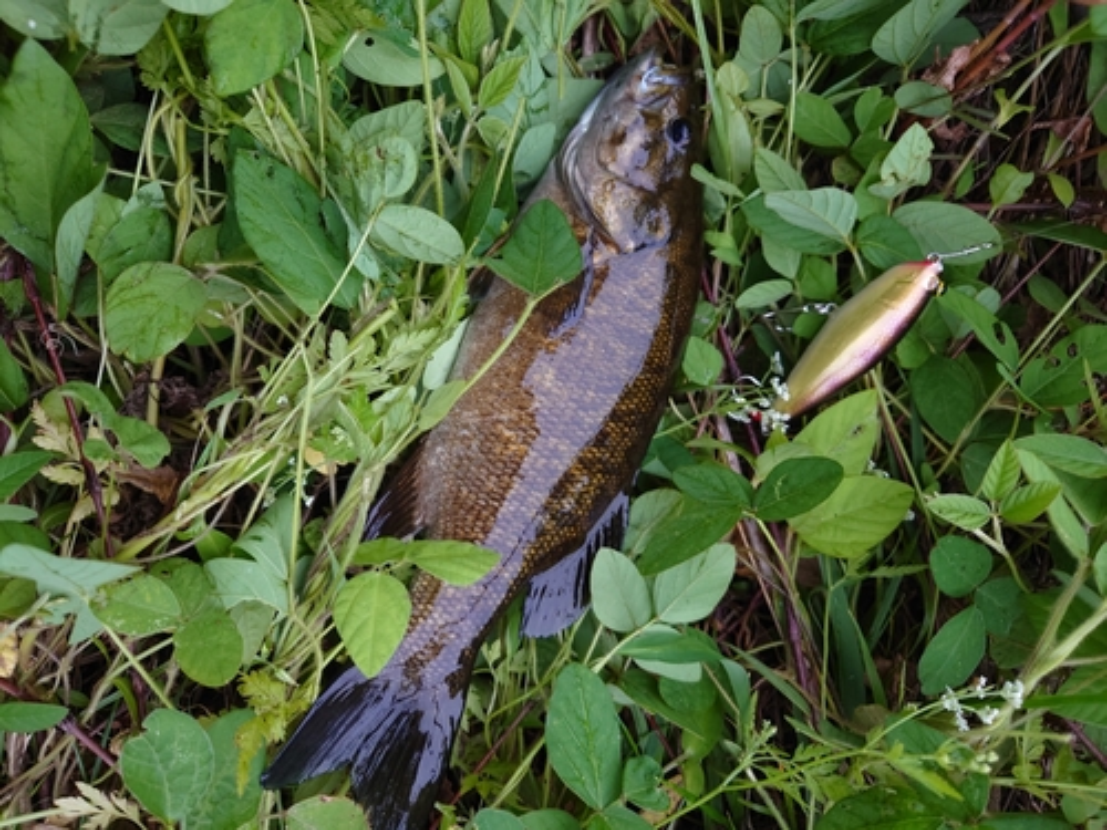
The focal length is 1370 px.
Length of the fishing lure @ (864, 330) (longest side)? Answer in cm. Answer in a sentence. Based on the photo, the length of the fishing lure @ (864, 330) is estimated at 9.5 centimetres.
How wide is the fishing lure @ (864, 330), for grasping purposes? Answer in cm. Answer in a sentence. To fit around the fishing lure @ (864, 330), the fingers should spread 2.2 centimetres.
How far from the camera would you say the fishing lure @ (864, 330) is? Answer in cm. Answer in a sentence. The fishing lure @ (864, 330) has a depth from the camera of 48.2 centimetres.
